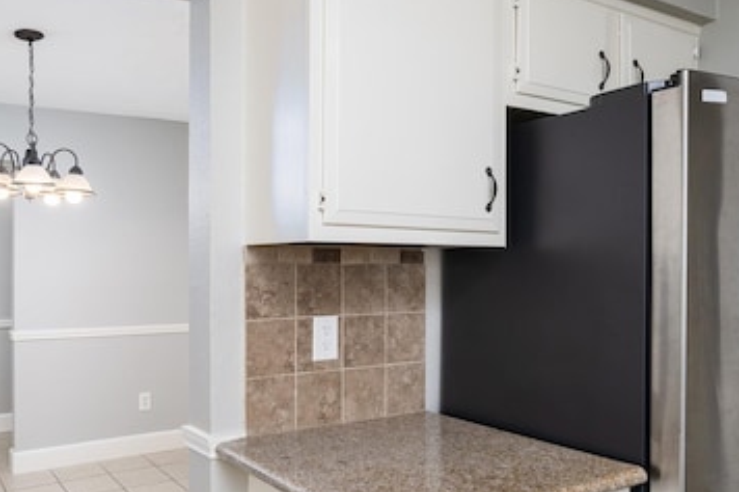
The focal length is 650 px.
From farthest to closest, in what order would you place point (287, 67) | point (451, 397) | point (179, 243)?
point (179, 243) → point (451, 397) → point (287, 67)

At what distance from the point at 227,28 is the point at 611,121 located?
3.37 ft

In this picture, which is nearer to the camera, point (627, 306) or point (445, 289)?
point (627, 306)

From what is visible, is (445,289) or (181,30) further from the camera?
(181,30)

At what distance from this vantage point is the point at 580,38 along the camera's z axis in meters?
2.16

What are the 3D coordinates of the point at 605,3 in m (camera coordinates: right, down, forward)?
(0.72, -0.77, 2.25)

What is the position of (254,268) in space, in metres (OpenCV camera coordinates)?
(-0.33, 0.06, 1.79)

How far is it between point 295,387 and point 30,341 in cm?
310

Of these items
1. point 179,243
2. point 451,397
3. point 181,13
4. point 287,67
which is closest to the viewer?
point 287,67

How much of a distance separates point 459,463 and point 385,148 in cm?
79

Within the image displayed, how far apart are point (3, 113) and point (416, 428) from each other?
3588 millimetres

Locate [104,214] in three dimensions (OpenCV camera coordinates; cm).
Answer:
(-193, -23, 447)

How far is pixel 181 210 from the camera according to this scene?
484 cm

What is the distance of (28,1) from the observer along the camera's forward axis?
2455 millimetres

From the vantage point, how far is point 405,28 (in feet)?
5.57

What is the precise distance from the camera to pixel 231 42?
69.3 inches

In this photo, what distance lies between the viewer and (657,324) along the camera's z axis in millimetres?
1650

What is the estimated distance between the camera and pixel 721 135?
1692mm

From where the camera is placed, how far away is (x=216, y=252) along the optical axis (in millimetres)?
1705

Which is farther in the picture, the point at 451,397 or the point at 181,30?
the point at 181,30

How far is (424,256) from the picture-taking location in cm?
221

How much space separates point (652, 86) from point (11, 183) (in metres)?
2.69

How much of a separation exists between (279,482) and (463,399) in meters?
0.82
